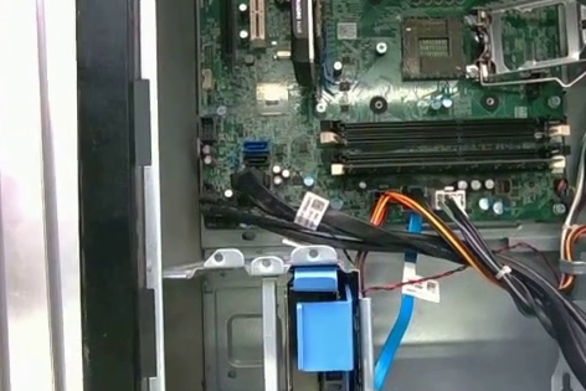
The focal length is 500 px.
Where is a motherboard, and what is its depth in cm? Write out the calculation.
Position in the image: (354, 83)
Edges: (200, 72), (553, 72)
Size in pixels = 553 - 200 = 353 px
True size ≈ 23.4 cm
Depth = focal length × true size / size in pixels = 500 × 23.4 / 353 = 33.1 cm
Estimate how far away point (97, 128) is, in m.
0.173
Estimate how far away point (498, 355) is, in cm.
34.7
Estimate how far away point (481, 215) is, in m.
0.331
